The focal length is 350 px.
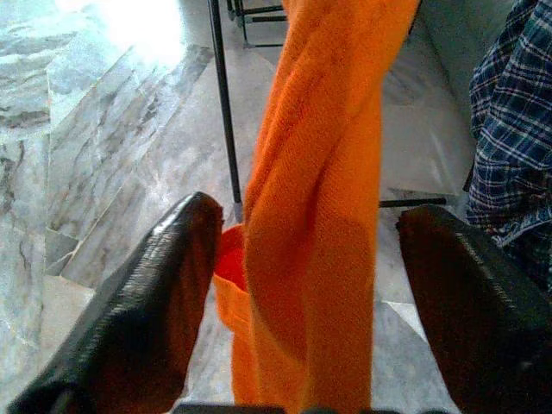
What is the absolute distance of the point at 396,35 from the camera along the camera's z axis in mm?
74

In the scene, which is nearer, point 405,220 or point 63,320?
point 405,220

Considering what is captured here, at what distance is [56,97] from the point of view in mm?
1120

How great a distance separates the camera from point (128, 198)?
925 millimetres

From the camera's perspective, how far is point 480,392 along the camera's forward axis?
0.215 feet

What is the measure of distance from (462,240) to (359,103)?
3.7cm

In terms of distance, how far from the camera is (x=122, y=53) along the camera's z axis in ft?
4.017

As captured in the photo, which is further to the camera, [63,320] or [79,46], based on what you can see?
[79,46]

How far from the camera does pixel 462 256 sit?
7.3cm

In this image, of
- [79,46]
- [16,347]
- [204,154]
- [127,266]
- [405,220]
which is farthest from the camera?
[79,46]

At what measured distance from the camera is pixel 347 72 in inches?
2.71

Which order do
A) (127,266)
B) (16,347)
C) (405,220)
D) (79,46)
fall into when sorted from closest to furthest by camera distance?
(127,266) → (405,220) → (16,347) → (79,46)

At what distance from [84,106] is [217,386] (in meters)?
0.918

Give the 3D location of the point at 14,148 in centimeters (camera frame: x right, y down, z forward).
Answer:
(-75.9, -16.0, 101.8)

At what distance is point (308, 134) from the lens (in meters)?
0.071

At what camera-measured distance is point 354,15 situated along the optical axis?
2.67 inches

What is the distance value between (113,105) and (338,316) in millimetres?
1195

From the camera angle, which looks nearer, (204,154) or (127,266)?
(127,266)

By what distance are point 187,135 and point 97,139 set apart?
265 millimetres

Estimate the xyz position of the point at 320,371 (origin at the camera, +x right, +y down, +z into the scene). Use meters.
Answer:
(0.010, 0.039, 0.081)

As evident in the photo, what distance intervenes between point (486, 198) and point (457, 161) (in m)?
0.605

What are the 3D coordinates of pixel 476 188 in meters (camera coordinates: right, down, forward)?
(0.253, -0.019, 0.439)
